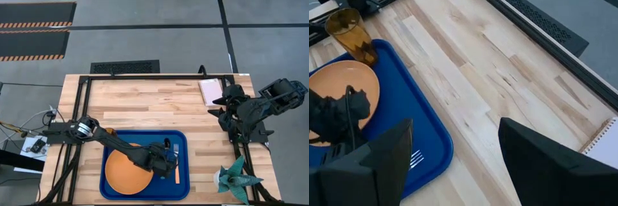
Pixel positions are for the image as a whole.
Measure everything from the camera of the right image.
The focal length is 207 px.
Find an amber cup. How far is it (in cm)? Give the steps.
Position in the image: (351, 34)
Opposite edges: (344, 48), (364, 26)
Size in the image = sqrt((364 - 344)^2 + (48 - 26)^2) = 30 px
Real size ≈ 7.6 cm
Distance = focal length * real size / size in the image = 207 * 7.6 / 30 = 52.4 cm
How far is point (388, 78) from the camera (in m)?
0.61
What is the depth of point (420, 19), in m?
0.70
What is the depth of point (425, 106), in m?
0.54
